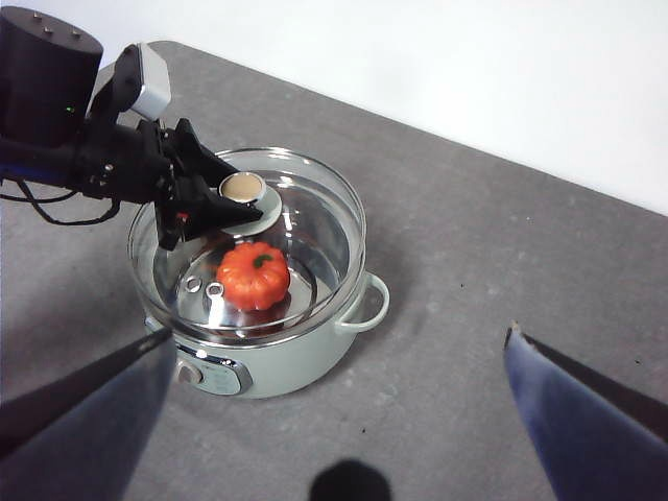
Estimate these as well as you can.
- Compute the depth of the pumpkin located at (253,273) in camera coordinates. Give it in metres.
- It's 0.504 metres away.
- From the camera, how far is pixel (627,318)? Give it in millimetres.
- Around 614 millimetres.
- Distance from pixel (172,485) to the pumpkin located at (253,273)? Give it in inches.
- About 8.8 inches apart.
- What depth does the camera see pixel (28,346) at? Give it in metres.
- About 0.555 metres from the camera.
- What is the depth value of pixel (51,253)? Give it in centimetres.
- Depth: 64.1 centimetres.
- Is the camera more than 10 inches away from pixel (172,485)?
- yes
